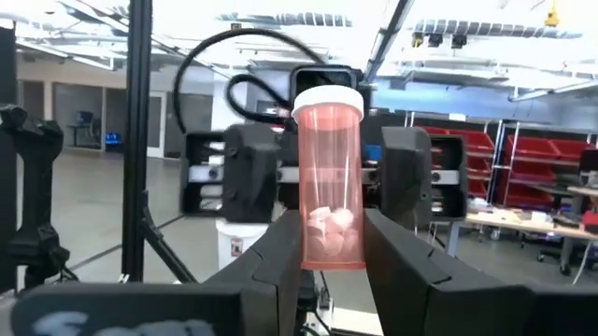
What's the minimum gripper opening that fits around the pink bottle located at (327, 115) in centimeters?
2
How long is the pink bottle located at (327, 115) please in centimeters?
6
Say the depth of the white cap located at (327, 93). [centimeters]
10
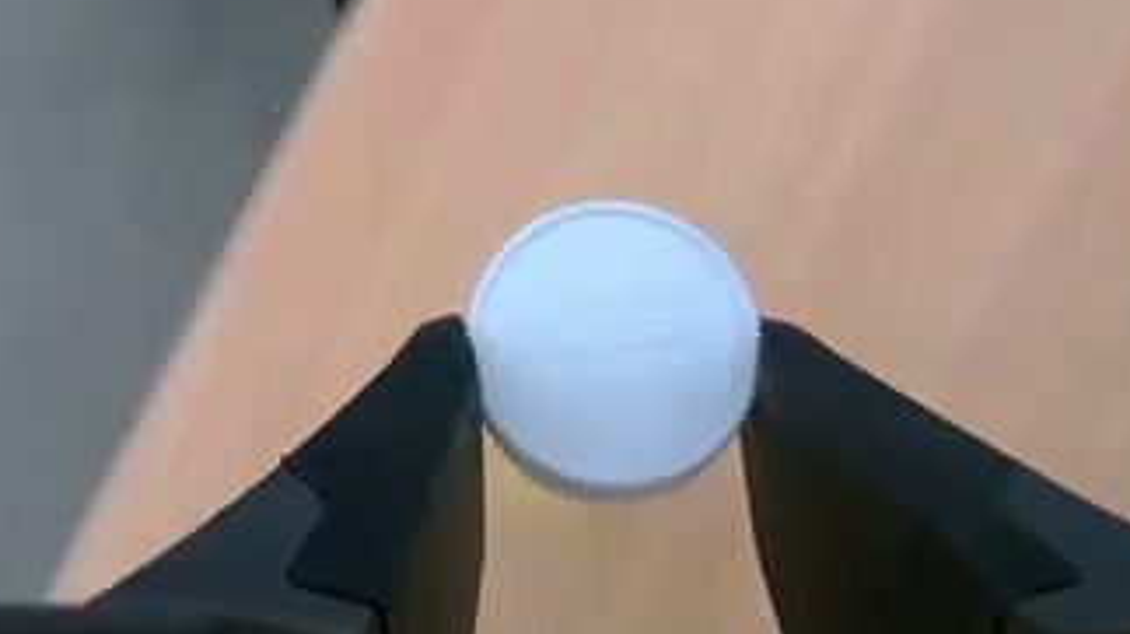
Say the depth of the white bottle cap located at (617, 320). [centimeters]
10
